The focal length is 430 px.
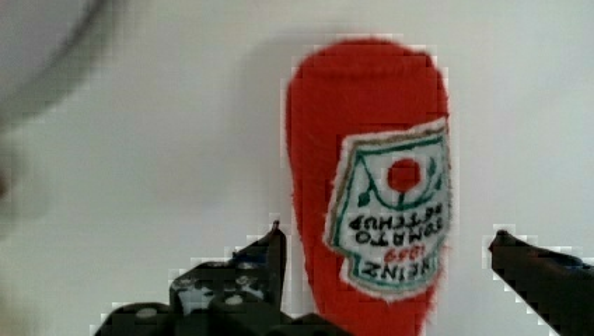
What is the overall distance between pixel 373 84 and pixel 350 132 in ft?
0.06

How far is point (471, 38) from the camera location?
7.96 inches

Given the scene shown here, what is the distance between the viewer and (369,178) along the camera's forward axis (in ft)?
0.53

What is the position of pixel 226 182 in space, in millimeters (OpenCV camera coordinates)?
(-36, 9, 204)

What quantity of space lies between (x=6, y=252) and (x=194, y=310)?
0.15 meters

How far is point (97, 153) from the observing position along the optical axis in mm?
205

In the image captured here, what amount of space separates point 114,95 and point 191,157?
0.05 meters

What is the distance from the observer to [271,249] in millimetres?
134

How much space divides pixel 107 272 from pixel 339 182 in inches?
4.84

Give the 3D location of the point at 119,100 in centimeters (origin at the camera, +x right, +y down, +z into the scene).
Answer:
(-8.6, -3.0, 20.4)

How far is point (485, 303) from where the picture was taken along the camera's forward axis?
20.7cm

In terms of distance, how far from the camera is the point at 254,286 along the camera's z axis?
0.11m

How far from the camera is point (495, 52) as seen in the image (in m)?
0.20

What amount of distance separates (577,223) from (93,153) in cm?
22.7

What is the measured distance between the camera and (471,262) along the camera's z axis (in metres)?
0.20

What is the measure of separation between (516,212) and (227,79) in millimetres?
146

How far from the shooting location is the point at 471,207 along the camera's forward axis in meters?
0.20

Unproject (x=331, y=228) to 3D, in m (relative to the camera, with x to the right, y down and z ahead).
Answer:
(0.011, 0.025, 0.167)
